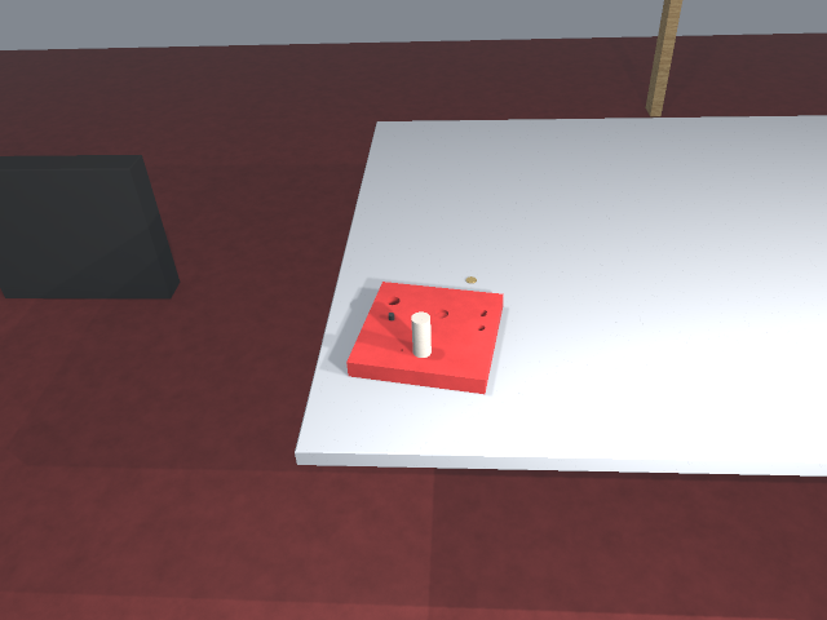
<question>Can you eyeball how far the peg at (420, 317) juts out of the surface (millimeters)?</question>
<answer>66 mm.</answer>
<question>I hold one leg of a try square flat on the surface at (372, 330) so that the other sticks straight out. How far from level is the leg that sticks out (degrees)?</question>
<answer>90°.</answer>
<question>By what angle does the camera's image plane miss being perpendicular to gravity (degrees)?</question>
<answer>52°.</answer>
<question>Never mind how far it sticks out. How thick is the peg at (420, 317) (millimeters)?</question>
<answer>28 mm.</answer>
